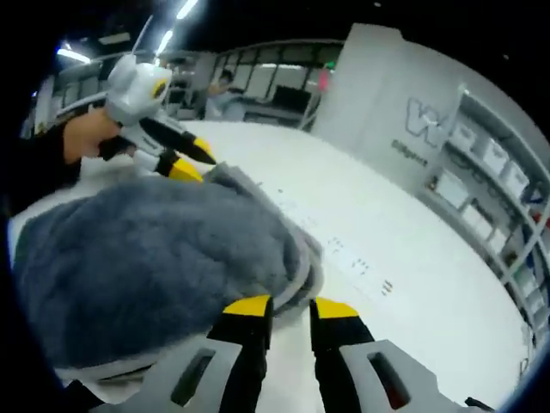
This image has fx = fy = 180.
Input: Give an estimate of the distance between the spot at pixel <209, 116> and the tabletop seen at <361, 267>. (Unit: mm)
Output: The segment joining the spot at pixel <209, 116> and the tabletop seen at <361, 267> has a length of 2692 millimetres.
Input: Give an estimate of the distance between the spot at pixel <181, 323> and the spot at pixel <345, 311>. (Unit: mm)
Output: The segment joining the spot at pixel <181, 323> and the spot at pixel <345, 311> has a length of 101 millimetres.
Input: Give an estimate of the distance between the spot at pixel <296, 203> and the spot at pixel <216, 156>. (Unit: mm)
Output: The segment joining the spot at pixel <296, 203> and the spot at pixel <216, 156> has a length of 196 millimetres.
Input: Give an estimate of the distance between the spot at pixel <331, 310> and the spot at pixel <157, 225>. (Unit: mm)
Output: The segment joining the spot at pixel <331, 310> and the spot at pixel <157, 225> has a length of 137 millimetres.
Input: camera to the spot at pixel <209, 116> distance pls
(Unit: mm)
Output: Looking through the camera, the spot at pixel <209, 116> is about 2124 millimetres away.
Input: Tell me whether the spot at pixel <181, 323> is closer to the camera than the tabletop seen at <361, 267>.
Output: Yes.
